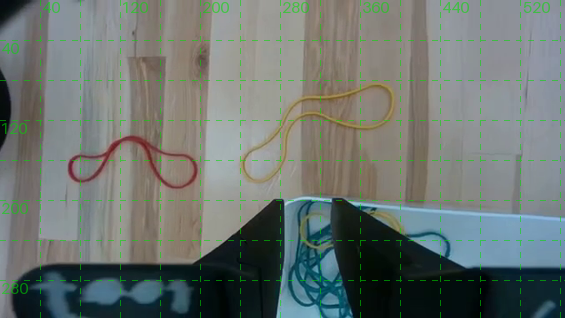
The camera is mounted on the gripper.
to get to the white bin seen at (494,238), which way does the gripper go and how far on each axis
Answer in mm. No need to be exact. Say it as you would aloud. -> One hundred fifty-eight millimetres to the right / seventy-nine millimetres down / ninety-seven millimetres forward.
